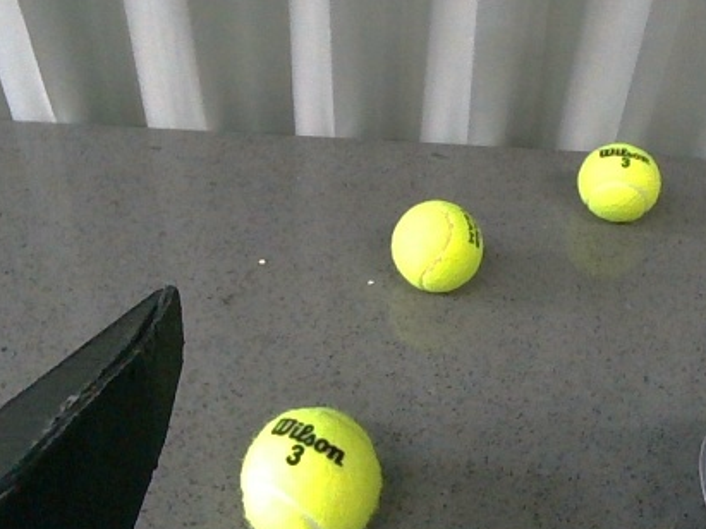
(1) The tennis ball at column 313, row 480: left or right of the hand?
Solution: The tennis ball at column 313, row 480? left.
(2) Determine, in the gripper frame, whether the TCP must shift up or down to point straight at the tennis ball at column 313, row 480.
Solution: Move the gripper down.
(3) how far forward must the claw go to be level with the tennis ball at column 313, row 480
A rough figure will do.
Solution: About 122 mm, forward only.
